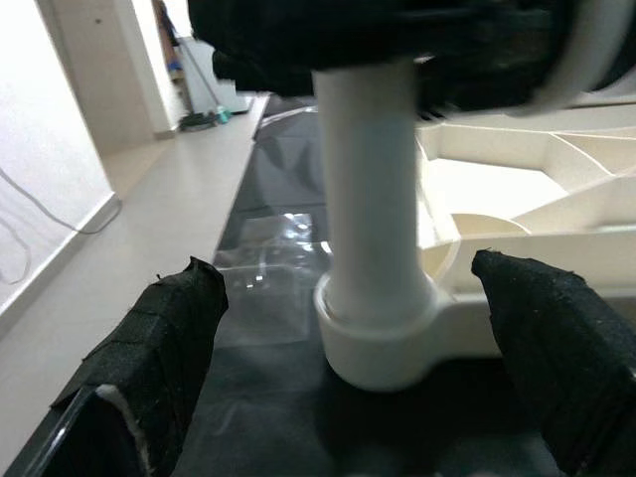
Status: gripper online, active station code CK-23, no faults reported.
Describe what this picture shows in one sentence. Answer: A gripper with dark, tape-wrapped fingers is near a white cylindrical post standing in a round holder on a cream plastic frame, with a dark sheet beneath and a pale floor and wall behind.
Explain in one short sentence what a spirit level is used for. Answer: A spirit level is used to check whether a surface is perfectly horizontal or vertical.
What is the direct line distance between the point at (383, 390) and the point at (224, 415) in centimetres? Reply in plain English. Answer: About 6.8 cm, straight-line.
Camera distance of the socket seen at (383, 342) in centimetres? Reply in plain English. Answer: Roughly 16.0 cm.
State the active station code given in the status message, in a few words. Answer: Station code CK-23
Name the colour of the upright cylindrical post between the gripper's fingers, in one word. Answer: White
